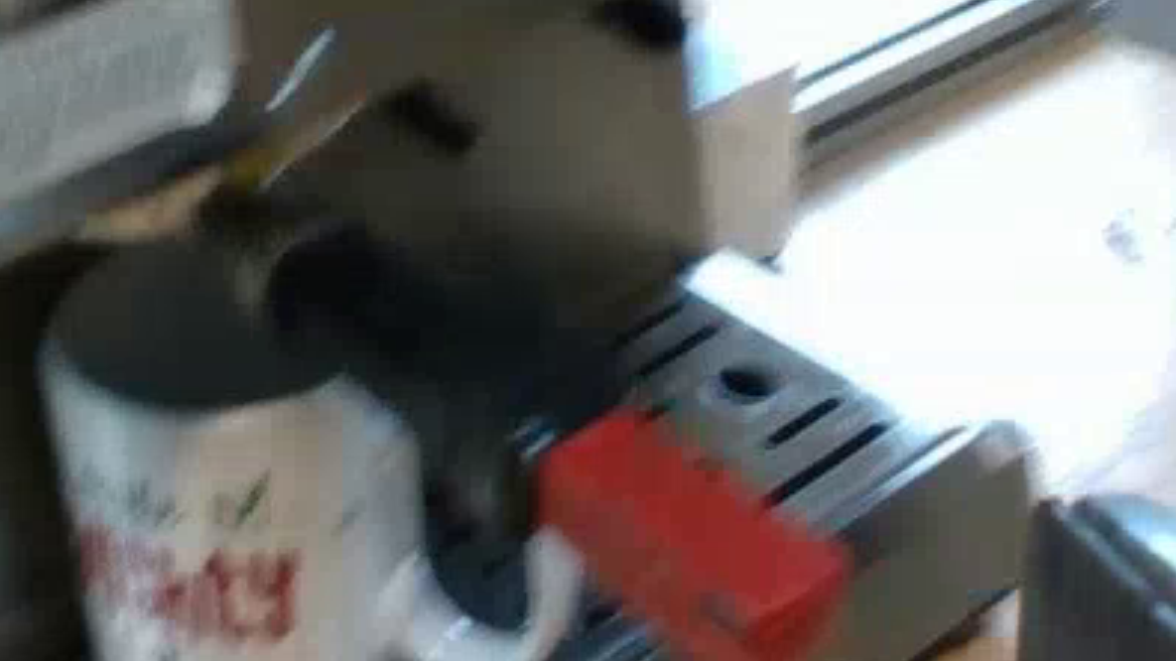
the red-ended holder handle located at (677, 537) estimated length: 4.8 cm
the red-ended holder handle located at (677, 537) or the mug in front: the red-ended holder handle
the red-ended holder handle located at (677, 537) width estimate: 2.6 cm
